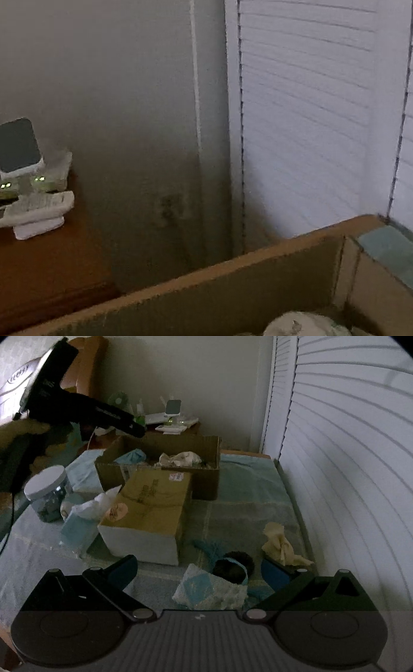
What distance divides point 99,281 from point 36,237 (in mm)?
145

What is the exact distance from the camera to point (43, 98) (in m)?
0.769

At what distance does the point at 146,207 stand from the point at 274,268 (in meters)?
0.672

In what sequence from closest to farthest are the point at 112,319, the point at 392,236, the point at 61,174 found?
the point at 112,319
the point at 392,236
the point at 61,174

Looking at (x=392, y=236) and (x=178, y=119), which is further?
(x=178, y=119)

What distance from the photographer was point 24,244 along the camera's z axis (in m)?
0.555

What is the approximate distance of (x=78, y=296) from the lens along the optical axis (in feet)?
1.524

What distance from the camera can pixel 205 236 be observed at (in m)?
1.022

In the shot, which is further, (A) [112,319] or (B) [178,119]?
(B) [178,119]

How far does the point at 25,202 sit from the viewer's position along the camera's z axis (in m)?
0.613

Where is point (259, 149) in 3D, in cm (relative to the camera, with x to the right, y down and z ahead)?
(9.8, -3.7, 83.5)

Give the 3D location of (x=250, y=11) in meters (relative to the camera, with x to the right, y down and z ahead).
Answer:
(0.075, -0.278, 0.748)

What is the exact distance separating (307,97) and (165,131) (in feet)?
1.120

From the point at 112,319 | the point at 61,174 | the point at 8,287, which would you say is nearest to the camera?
the point at 112,319

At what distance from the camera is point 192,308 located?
0.885 feet

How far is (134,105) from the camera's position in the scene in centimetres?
85.2

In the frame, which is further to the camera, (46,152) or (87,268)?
(46,152)

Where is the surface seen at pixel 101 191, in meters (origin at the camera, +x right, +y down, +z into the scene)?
(-0.210, 0.044, 0.880)

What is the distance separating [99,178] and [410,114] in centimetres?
61.5

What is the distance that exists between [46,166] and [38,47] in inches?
8.66

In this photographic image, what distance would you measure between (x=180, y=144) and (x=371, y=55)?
499mm

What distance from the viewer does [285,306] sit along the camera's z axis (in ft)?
1.002

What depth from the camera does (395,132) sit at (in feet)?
1.464
